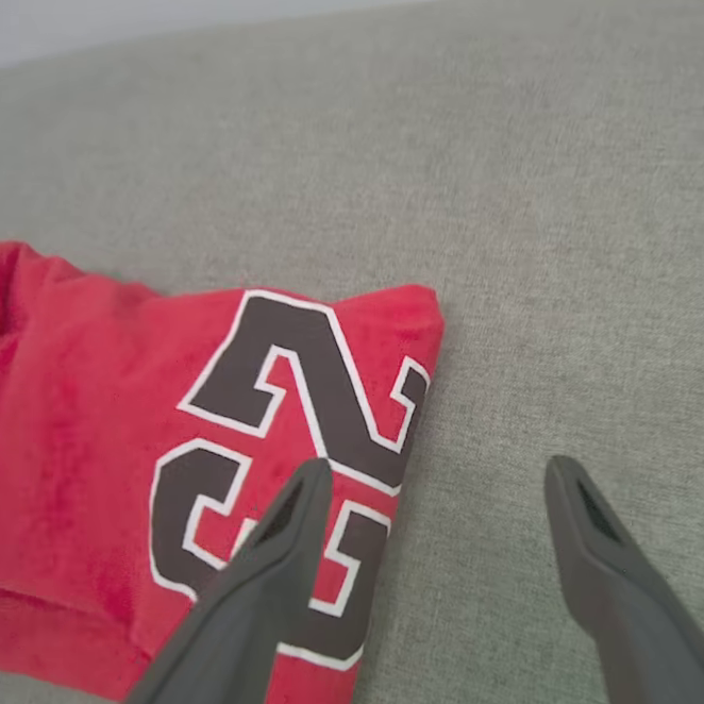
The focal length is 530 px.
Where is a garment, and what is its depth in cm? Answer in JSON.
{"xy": [66, 445], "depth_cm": 16.9}
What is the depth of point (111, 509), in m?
0.162
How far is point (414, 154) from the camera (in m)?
0.245
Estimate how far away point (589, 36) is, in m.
0.264
